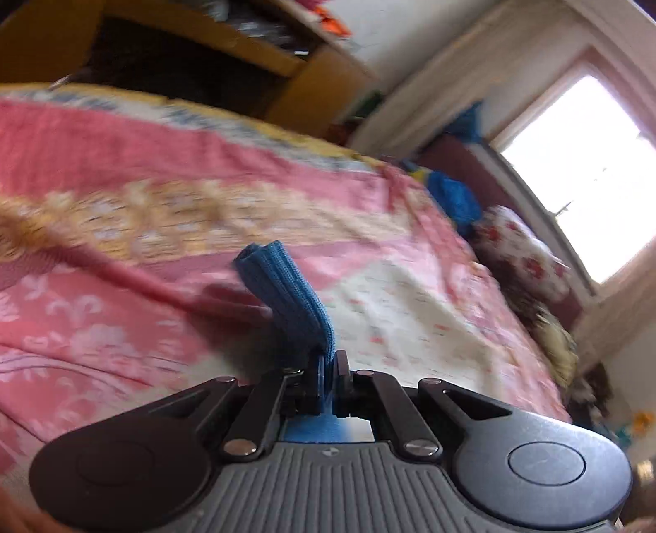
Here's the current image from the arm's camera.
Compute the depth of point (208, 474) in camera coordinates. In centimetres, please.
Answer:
Point (208, 474) sits about 4.7 cm away.
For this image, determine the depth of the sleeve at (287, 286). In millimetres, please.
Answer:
Somewhere near 148 mm.
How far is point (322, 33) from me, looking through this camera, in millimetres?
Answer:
748 mm.
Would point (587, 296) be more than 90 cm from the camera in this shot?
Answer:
Yep.
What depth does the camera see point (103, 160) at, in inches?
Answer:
Approximately 7.9 in.
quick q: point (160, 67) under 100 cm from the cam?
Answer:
Yep.
